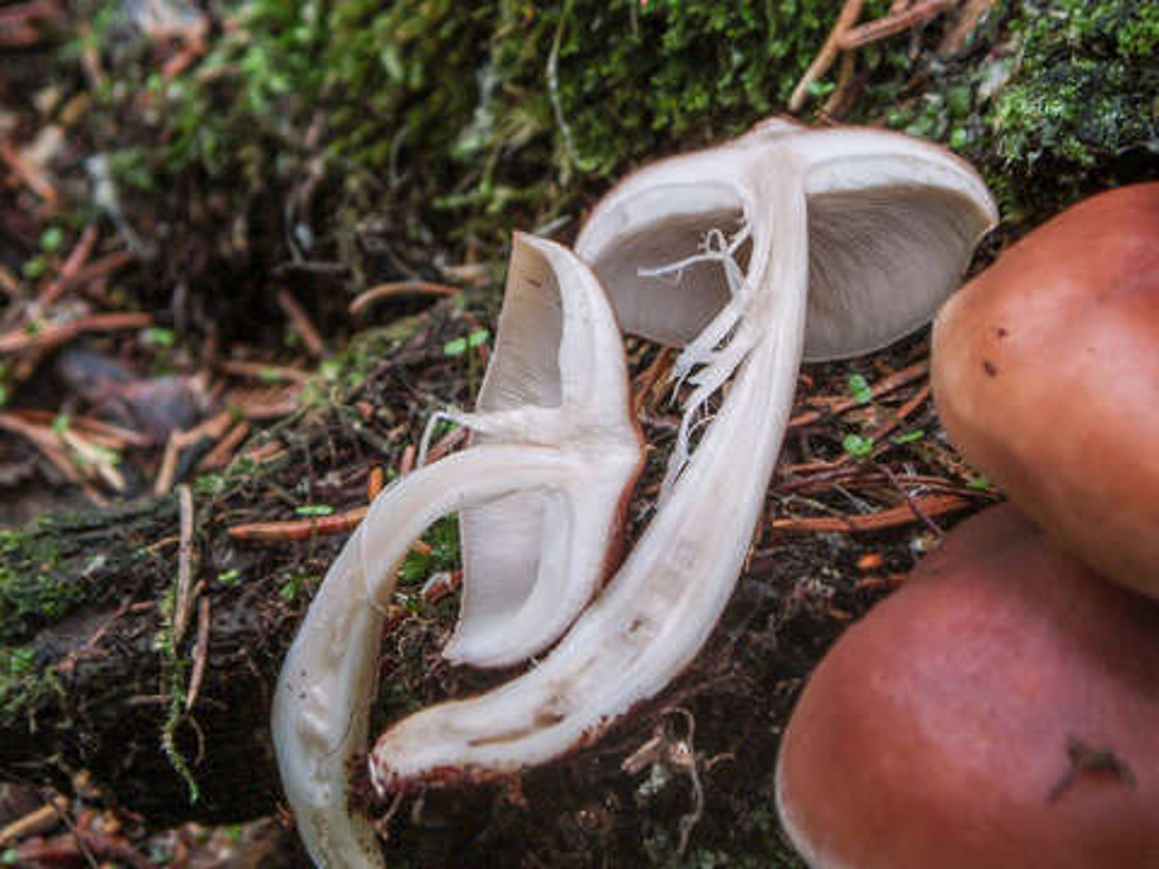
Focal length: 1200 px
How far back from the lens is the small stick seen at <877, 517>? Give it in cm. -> About 14.3cm.
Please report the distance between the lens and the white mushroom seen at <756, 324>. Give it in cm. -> 14.3cm or so.
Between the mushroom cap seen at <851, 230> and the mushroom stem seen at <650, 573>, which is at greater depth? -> The mushroom cap, by depth.
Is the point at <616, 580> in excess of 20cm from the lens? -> no
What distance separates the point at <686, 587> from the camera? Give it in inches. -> 5.2in from the camera.
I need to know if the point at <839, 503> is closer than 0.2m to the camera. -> yes
